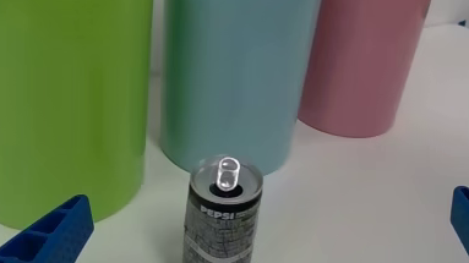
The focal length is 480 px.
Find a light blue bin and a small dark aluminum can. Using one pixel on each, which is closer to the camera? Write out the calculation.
Light blue bin: pixel (240, 45), depth ≈ 43.6 cm
Small dark aluminum can: pixel (223, 231), depth ≈ 33.0 cm
Depths: 33.0 < 43.6
Closer to the camera: small dark aluminum can
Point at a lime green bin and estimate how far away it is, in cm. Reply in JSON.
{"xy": [60, 69], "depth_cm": 34.5}
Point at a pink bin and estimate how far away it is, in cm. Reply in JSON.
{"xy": [367, 29], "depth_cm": 54.6}
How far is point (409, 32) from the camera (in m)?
0.564
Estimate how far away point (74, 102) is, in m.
0.362
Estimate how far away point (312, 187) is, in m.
0.513
